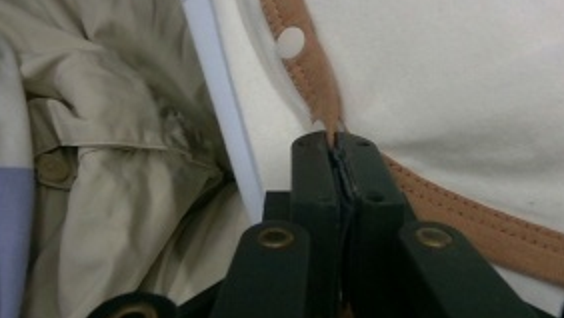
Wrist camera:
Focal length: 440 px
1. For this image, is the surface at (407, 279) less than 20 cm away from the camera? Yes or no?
yes
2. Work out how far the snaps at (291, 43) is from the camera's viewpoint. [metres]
0.123 m
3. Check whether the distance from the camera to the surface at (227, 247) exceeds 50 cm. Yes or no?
no
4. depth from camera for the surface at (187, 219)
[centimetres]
22.6 cm
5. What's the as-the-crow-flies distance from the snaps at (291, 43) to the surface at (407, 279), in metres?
0.077 m
